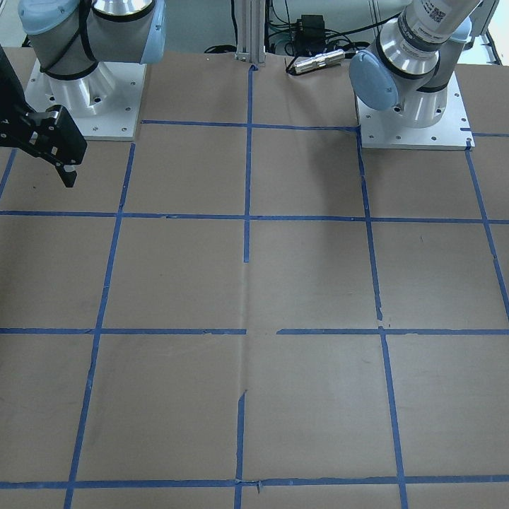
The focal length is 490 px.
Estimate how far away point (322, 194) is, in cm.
100.7
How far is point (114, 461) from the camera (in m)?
0.740
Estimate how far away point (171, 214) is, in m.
0.965
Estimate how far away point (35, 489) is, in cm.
71.6
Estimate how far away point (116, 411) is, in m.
0.775
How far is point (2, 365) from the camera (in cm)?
80.3
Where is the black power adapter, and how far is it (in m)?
(310, 27), 2.268 m
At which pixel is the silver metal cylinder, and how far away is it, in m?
(318, 61), 1.178 m
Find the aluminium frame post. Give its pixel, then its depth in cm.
(250, 47), 115.8 cm
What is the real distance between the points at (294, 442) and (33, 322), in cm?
48.5
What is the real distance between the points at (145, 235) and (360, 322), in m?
0.433
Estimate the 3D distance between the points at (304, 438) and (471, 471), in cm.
26.0
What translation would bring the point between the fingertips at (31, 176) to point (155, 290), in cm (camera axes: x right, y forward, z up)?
5.7, 32.2, -15.1
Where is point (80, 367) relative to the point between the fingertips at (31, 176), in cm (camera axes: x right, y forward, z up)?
-4.4, 24.1, -27.3
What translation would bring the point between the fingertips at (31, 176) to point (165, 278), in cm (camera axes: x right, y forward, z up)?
7.3, 33.5, -13.1
